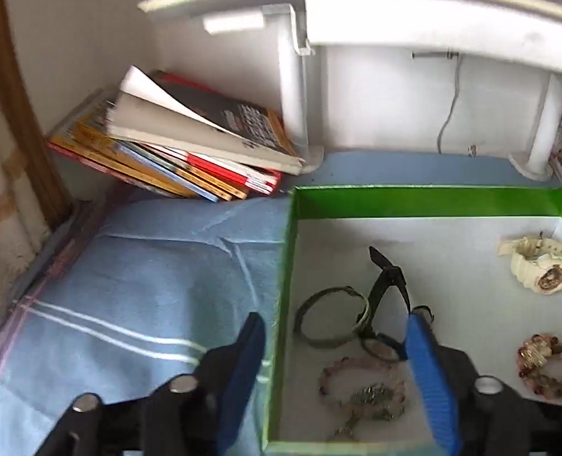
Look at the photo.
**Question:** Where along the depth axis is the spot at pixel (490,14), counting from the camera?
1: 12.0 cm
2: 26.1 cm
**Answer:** 1: 12.0 cm

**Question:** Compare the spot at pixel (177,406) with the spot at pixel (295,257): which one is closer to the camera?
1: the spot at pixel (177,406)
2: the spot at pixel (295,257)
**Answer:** 1: the spot at pixel (177,406)

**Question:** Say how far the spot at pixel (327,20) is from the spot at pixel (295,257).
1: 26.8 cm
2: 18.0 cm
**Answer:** 2: 18.0 cm

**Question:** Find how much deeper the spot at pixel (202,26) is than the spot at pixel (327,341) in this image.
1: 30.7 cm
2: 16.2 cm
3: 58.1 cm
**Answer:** 2: 16.2 cm

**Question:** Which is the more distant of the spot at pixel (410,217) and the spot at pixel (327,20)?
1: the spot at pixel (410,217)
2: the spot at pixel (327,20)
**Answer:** 1: the spot at pixel (410,217)

